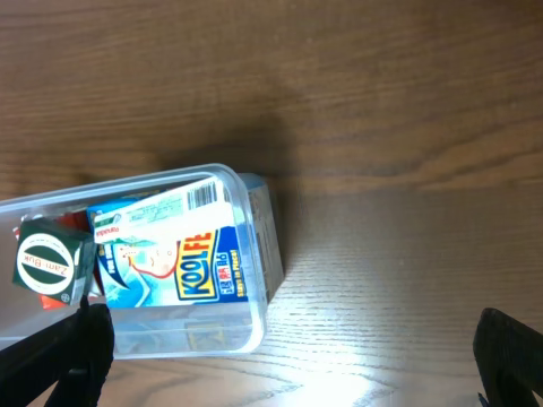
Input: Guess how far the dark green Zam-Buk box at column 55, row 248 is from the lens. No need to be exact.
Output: 0.32 m
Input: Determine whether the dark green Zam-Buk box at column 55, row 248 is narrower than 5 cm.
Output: no
